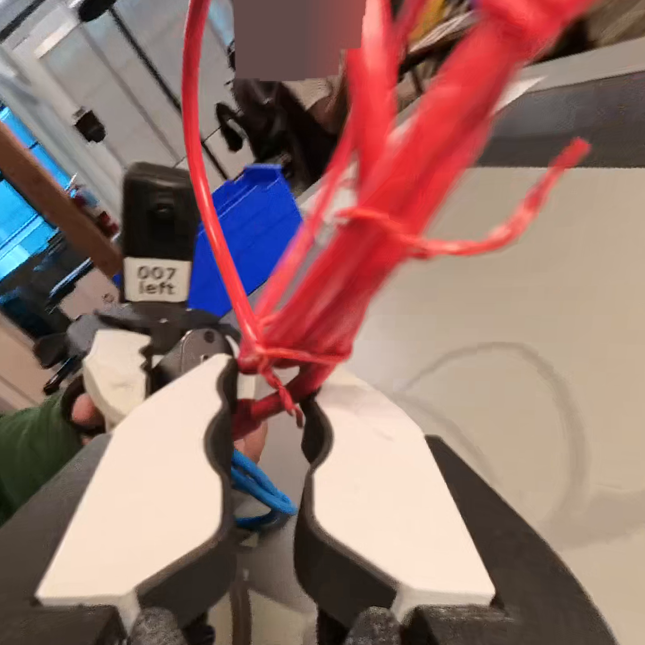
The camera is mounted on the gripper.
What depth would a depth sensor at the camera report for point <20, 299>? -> The camera is 393.5cm from point <20, 299>.
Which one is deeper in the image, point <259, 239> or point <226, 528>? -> The farther one is point <259, 239>.
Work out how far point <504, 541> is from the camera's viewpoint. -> Estimated at 7.0cm.
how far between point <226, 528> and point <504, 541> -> About 4.6cm.
